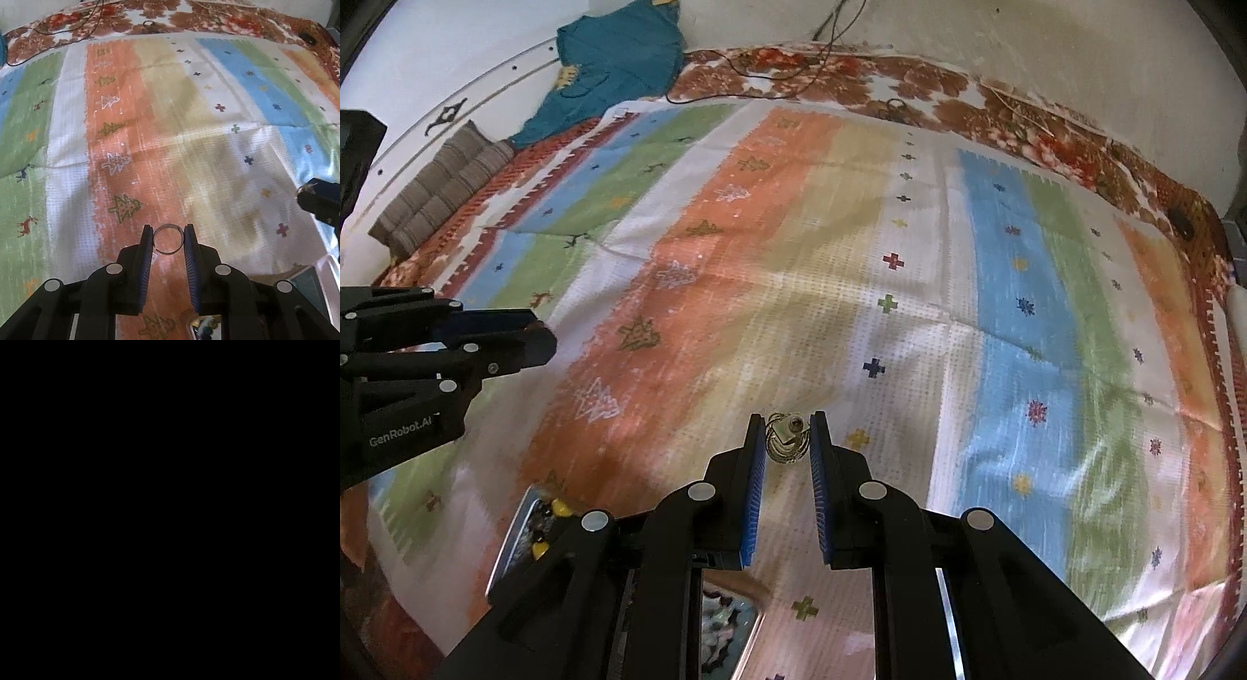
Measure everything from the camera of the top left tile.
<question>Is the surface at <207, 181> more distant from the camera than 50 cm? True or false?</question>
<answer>False.</answer>
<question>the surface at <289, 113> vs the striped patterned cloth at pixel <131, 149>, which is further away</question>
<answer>Between the surface at <289, 113> and the striped patterned cloth at pixel <131, 149>, the one lying at greater depth is the surface at <289, 113>.</answer>
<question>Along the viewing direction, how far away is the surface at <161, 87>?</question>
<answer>The camera is separated from the surface at <161, 87> by 36.6 cm.</answer>
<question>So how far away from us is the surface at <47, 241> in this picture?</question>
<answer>Measured from the camera, the surface at <47, 241> is 20.5 cm away.</answer>
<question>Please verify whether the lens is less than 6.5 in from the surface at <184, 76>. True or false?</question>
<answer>False.</answer>
